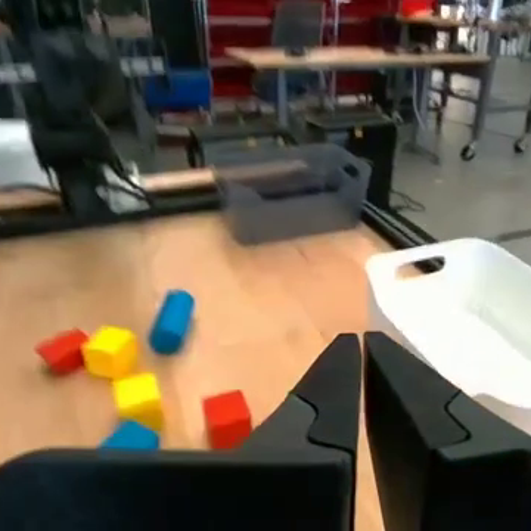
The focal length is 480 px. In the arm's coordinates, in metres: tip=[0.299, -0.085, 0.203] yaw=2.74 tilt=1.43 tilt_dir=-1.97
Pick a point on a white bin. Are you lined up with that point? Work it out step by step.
White bin: pixel (508, 339)
Where the gripper would land if lowered vertically: below the picture
Gap right in the picture: about 0.172 m
Gap up in the picture: about 0.272 m
Picture right, in the arm's axes = (cos(yaw), sin(yaw)) = (cos(2.74), sin(2.74)) = (-0.920, 0.391)
Picture up, in the arm's axes = (-sin(yaw), cos(yaw)) = (-0.391, -0.920)
Move = gap right * picture right + gap up * picture up = 0.172 * (-0.920, 0.391) + 0.272 * (-0.391, -0.920) = (-0.265, -0.183) m
Goal = tip + move = (0.299, -0.085) + (-0.265, -0.183) = (0.034, -0.268) m
Length of the move = sqrt((-0.265)^2 + (-0.183)^2) = 0.322 m
Lined up (within 0.02 m)? 0.322 >= 0.02, so no
